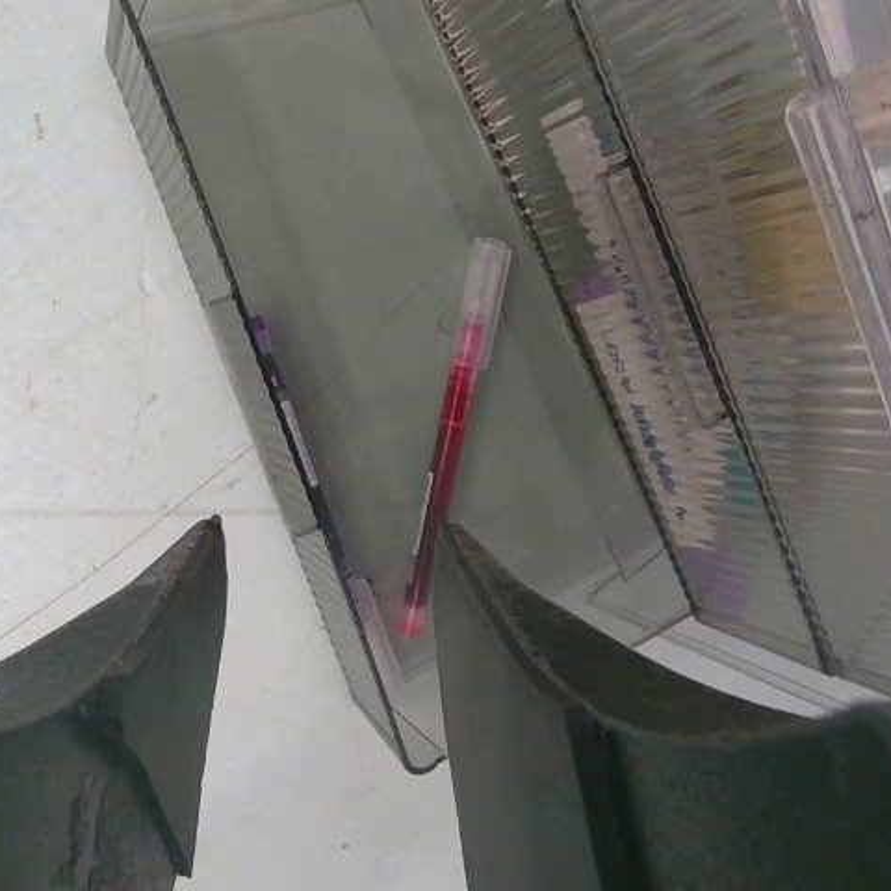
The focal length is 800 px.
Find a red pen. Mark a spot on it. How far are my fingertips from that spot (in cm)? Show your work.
Where the fingertips would meet: pixel (328, 536), depth ~ 14.9 cm
Red pen: pixel (490, 255), depth ~ 27.7 cm
Ahead = object depth - fingertip depth = 27.7 - 14.9 = 12.8 cm
Right of the fingertips ~ 5.5 cm
Down from the fingertips ~ -8.3 cm
Total distance = sqrt(ahead**2 + right**2 + down**2) = sqrt(12.8**2 + 5.5**2 + (-8.3)**2) = 16.2 cm
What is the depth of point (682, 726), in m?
0.061
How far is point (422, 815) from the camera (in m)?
0.305
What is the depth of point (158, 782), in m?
0.088
